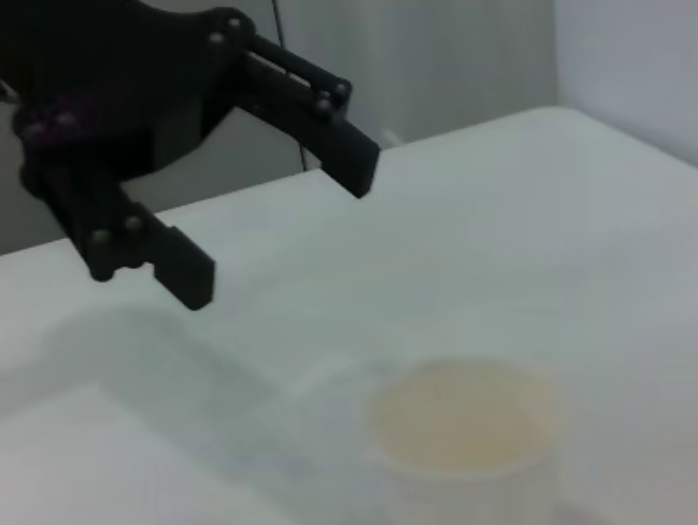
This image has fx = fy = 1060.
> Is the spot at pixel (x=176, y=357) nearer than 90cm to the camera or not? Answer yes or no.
Yes
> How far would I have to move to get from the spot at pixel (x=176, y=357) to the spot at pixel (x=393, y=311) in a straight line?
About 12.4cm
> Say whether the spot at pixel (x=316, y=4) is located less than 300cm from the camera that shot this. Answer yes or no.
Yes
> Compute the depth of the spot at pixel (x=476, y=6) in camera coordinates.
About 106.9cm
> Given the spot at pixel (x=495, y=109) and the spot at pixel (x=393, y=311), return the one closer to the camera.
The spot at pixel (x=393, y=311)
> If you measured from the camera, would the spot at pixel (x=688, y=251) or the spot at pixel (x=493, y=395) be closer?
The spot at pixel (x=493, y=395)
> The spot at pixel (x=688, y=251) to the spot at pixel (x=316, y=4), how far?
About 84.4cm
